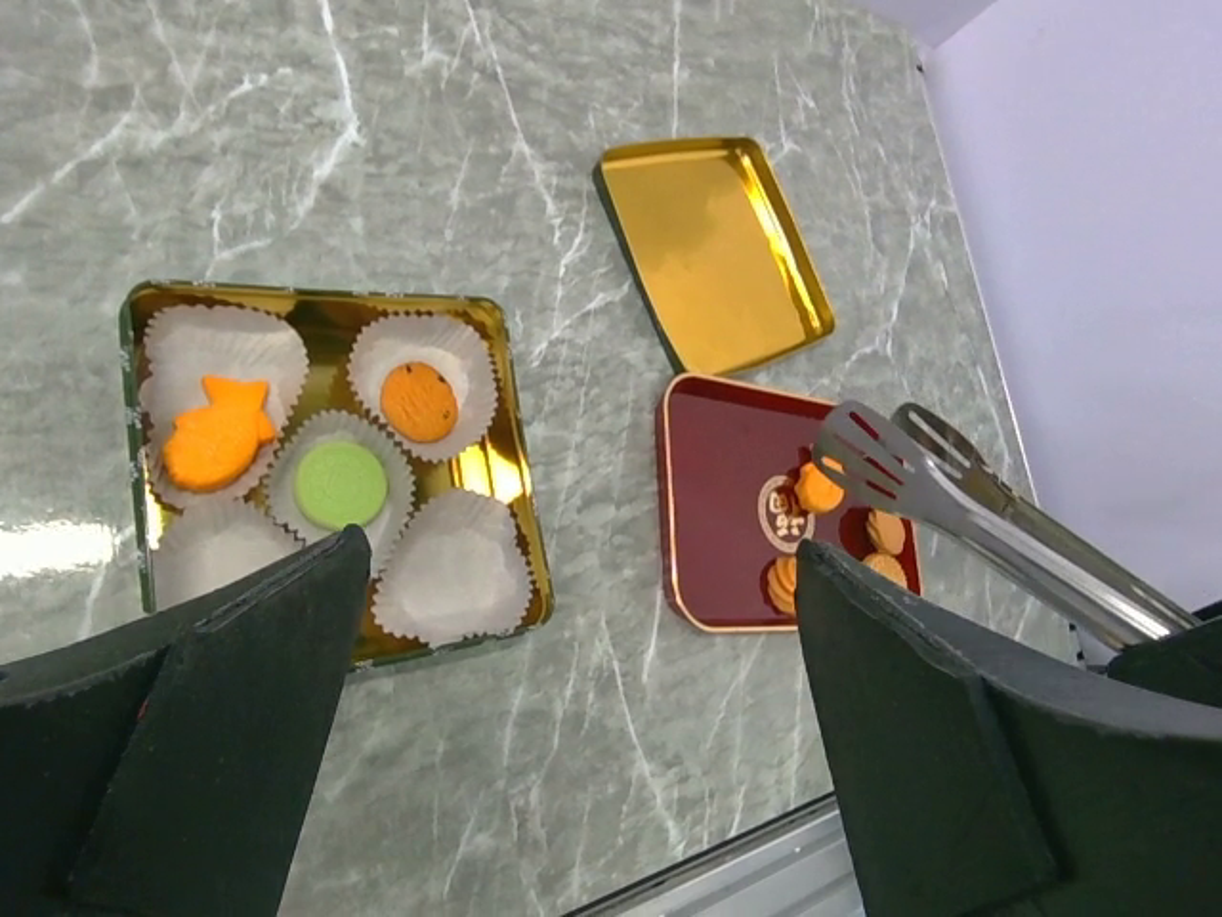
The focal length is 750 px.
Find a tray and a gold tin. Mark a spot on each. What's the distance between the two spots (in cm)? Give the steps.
Tray: at (736, 440), depth ≈ 52.4 cm
Gold tin: at (707, 230), depth ≈ 56.2 cm
Offset across the image ≈ 16.0 cm
Depth offset = 56.2 - 52.4 = 3.8 cm
Total distance = √(offset across the image² + depth offset²) = √(16.0² + 3.8²) = 16.4 cm
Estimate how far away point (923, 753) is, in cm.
8.9
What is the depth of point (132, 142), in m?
0.36
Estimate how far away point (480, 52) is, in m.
0.49
